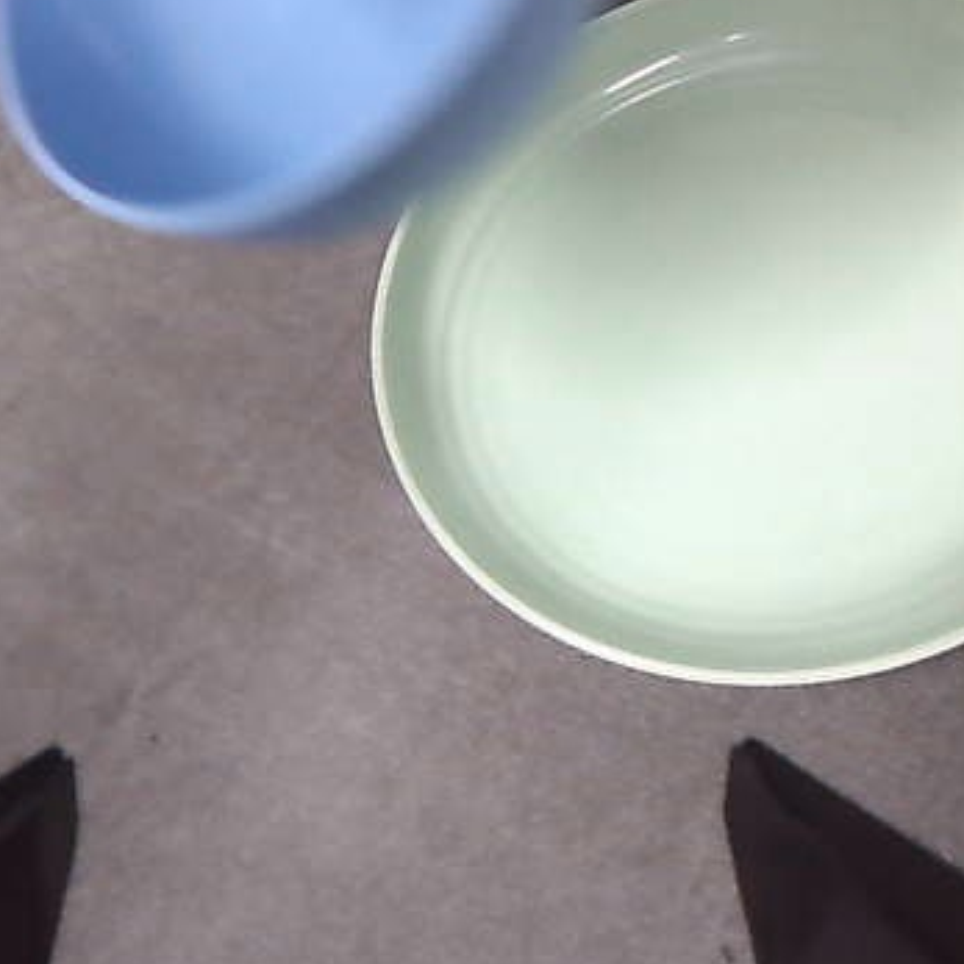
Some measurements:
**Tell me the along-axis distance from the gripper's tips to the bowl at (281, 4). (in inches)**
9.6 inches

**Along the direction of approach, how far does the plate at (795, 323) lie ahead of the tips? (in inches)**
8.7 inches

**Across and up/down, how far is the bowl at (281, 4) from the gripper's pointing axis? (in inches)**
1.2 inches left / 2.8 inches up

